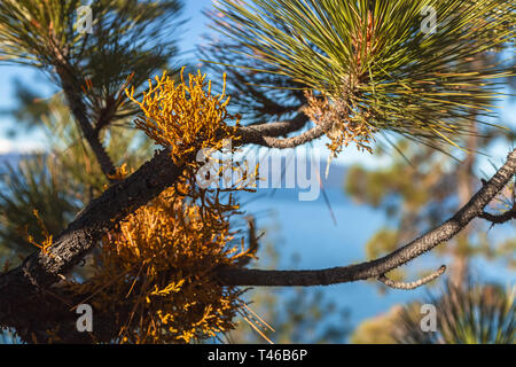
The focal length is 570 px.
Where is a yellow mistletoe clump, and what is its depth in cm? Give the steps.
Pixel: (166, 273)
Opposite edges: (114, 321), (235, 207)
Size in pixels = √((235 − 114)² + (321 − 207)²) = 166 px
Actual size ≈ 19.0 cm
Distance from the camera = focal length × actual size / size in pixels = 570 × 19.0 / 166 = 65.2 cm
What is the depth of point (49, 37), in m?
0.78
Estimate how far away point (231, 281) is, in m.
0.68
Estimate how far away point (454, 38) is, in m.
0.60
